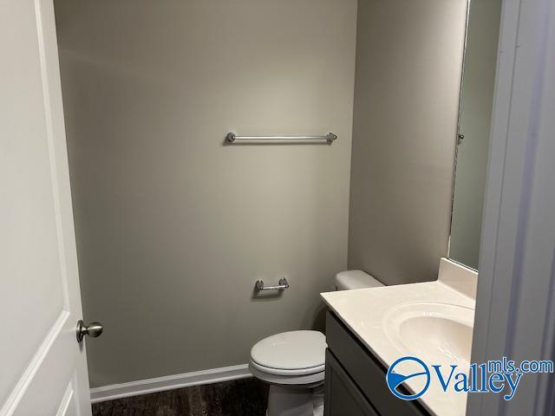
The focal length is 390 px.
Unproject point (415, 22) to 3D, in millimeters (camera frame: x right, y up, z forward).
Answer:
(583, 784, 1631)

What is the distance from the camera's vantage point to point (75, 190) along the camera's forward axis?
1941mm

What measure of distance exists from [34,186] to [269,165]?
1498 mm

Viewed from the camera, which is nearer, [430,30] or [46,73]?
[46,73]

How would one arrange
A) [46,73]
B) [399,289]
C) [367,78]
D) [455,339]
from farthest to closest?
[367,78] → [399,289] → [455,339] → [46,73]

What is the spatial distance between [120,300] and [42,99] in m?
1.52

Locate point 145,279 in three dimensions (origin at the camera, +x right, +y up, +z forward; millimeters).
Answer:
(-723, -391, 2115)

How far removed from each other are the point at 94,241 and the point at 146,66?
0.94 meters

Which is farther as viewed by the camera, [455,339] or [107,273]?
[107,273]

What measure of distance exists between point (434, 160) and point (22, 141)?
1389 millimetres

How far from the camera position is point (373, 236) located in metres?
2.06

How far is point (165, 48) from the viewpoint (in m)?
1.94

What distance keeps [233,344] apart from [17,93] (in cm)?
194

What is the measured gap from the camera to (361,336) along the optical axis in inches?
43.1

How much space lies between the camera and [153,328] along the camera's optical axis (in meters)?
2.17

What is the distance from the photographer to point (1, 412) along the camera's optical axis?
0.57 metres

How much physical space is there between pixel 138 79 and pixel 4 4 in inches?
53.6

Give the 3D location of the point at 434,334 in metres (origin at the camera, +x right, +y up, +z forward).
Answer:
(0.50, -0.40, 1.24)

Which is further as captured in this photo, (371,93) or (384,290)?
(371,93)

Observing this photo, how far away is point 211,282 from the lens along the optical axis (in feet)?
7.26

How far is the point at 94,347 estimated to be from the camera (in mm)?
2104

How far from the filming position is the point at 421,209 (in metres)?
1.65

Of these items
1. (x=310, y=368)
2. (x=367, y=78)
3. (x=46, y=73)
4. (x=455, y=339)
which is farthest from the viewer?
(x=367, y=78)
